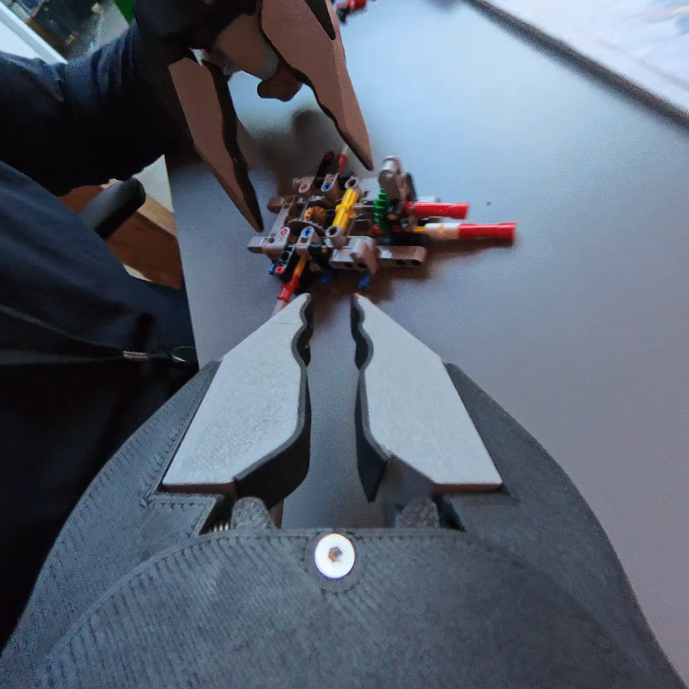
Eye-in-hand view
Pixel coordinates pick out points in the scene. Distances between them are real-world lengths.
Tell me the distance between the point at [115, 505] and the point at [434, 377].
7.6 centimeters
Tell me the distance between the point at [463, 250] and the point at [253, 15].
17.4 centimeters
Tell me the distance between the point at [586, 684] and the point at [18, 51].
553.9 centimeters
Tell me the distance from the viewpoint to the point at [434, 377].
9.2 centimeters
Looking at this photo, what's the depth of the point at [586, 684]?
4.2 centimeters
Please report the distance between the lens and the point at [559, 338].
13.3 centimeters
